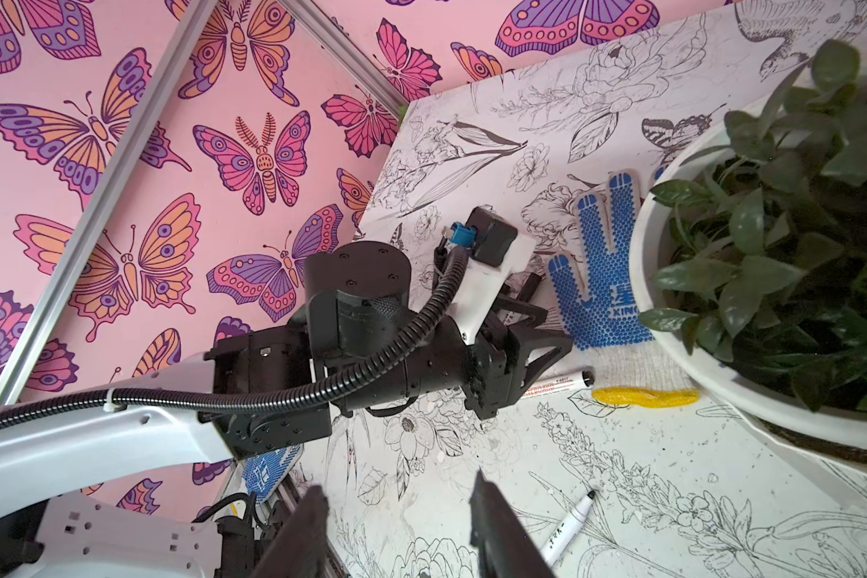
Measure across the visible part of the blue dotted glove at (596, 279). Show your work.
Actual size ≈ 15.9 cm
Edges: (587, 195), (604, 346)
Size in pixels = √((604 - 587)² + (346 - 195)²) = 152 px
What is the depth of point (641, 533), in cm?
28.4
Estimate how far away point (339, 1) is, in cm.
65.2
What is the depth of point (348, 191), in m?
0.819
